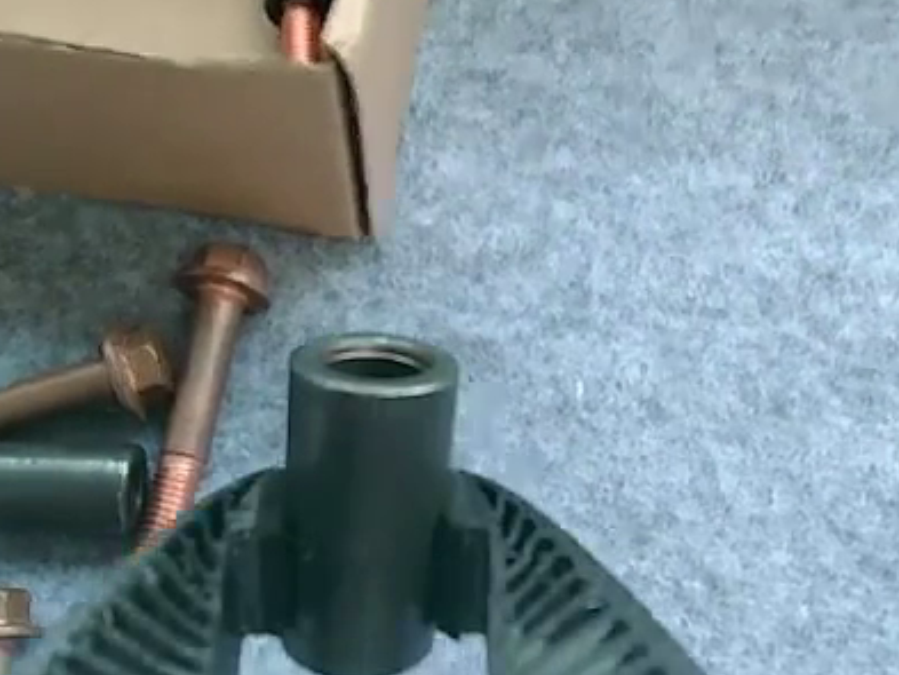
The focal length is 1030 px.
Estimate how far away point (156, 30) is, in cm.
24.9
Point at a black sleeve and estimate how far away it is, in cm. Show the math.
Pixel: (360, 493)
Endpoints: (287, 503), (445, 510)
Apparent span = sqrt((445 - 287)**2 + (510 - 503)**2) = 158 px
Real span ~ 1.8 cm
Distance from the camera = focal length * real span / apparent span = 1030 * 1.8 / 158 = 11.7 cm
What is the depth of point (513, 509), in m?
0.118
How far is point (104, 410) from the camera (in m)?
0.215
